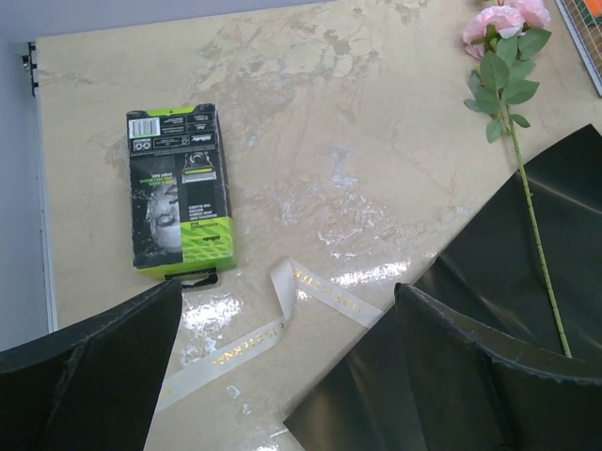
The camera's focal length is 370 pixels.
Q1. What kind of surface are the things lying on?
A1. A shiny beige, marble-look surface

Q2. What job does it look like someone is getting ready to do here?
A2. Possibly wrapping a flower

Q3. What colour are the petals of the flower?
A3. Pale pink

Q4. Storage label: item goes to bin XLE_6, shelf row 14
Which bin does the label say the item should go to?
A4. XLE_6

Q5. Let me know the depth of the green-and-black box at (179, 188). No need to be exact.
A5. 15 in

